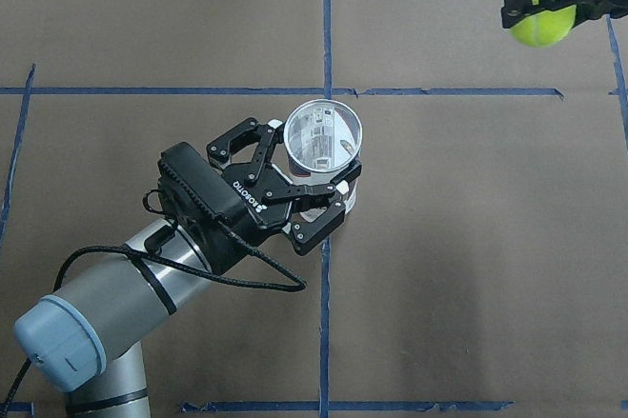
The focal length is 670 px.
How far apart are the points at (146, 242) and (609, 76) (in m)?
0.66
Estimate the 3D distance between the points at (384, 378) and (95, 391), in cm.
31.8
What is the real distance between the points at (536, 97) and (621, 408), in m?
0.40
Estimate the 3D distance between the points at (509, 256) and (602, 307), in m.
0.12
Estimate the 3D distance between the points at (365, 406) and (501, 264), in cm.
23.6
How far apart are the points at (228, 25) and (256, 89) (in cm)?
10.9
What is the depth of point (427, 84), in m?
0.90
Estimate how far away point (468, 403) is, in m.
0.76
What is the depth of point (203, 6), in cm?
94.2
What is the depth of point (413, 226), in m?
0.83
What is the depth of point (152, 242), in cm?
56.2
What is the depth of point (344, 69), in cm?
90.8
